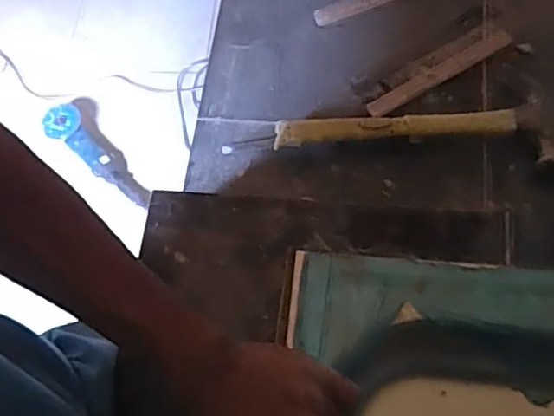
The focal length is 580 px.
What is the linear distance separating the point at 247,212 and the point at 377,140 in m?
0.18

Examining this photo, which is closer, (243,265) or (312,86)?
(243,265)

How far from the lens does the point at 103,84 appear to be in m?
1.69

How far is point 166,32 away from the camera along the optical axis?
1.69 meters

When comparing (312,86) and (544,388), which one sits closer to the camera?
(544,388)

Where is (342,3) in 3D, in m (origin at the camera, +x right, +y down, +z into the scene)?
(0.075, -0.232, 0.663)

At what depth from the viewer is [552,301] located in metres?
0.44

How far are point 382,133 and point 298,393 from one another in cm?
28.8

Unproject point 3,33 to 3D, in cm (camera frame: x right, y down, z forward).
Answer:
(-86.8, -55.4, 184.9)

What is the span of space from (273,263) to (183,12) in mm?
1392

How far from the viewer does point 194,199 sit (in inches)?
19.89

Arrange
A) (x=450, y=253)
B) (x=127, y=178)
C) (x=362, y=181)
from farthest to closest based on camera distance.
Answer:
1. (x=127, y=178)
2. (x=362, y=181)
3. (x=450, y=253)

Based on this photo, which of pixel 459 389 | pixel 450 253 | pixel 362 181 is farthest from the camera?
pixel 362 181

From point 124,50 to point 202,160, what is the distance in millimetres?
1230

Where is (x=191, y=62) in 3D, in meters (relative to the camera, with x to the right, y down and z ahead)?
(-0.242, -0.411, 1.648)

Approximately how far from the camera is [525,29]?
0.63m

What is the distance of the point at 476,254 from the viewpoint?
1.497 feet

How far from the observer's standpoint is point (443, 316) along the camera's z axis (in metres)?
0.45

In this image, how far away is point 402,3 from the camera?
2.154 feet

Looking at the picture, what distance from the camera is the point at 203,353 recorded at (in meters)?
0.40

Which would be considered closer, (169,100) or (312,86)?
(312,86)

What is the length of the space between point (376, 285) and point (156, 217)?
196 mm

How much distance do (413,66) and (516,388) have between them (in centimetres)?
33.7
